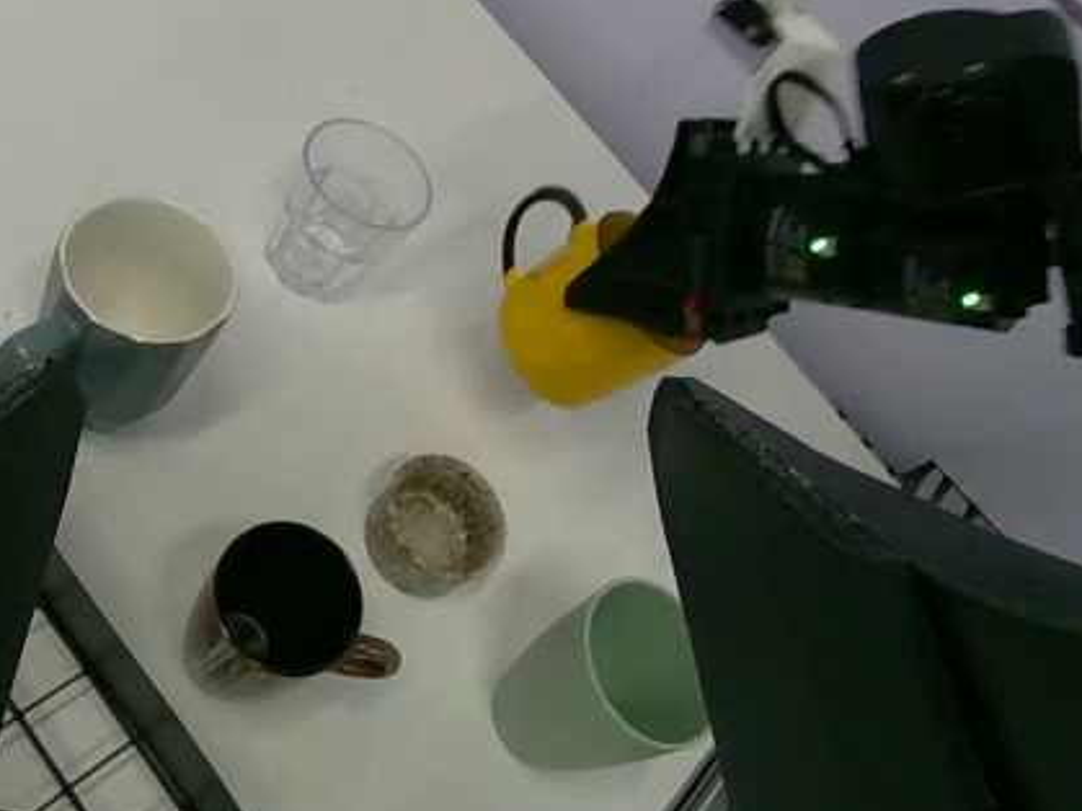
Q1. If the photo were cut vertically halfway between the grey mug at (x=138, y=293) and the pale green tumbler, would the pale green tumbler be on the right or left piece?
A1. Right

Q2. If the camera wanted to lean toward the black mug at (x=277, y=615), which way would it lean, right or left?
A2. Left

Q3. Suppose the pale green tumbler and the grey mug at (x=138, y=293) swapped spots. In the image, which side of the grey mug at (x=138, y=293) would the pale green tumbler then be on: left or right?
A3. Left

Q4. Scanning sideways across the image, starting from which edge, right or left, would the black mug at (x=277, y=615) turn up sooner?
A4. Left

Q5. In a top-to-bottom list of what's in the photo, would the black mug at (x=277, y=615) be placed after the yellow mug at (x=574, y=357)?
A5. Yes

